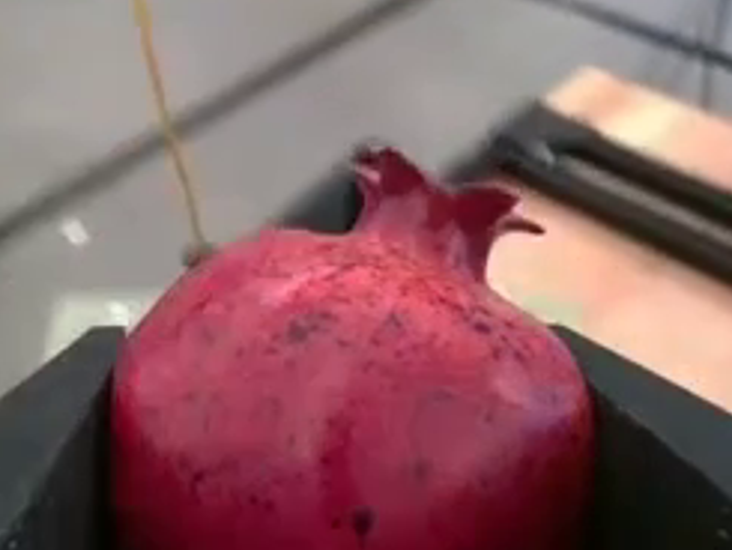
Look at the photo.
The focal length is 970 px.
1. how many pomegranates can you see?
just one
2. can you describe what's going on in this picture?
a big reddish-pink pomegranate with dark speckles sits between the black jaws of a gripper, its crown pointing up. behind it is a blurry greyish surface with dark lines, a thin yellowish strand, and a pale orange area with a black bar across it.
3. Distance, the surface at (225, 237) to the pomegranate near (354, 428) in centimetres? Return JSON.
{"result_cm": 195}
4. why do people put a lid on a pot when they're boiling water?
a lid keeps the heat in so the water boils faster.
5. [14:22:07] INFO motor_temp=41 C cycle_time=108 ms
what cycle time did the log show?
the log showed a cycle time of 108 ms.
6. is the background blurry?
yes, it is
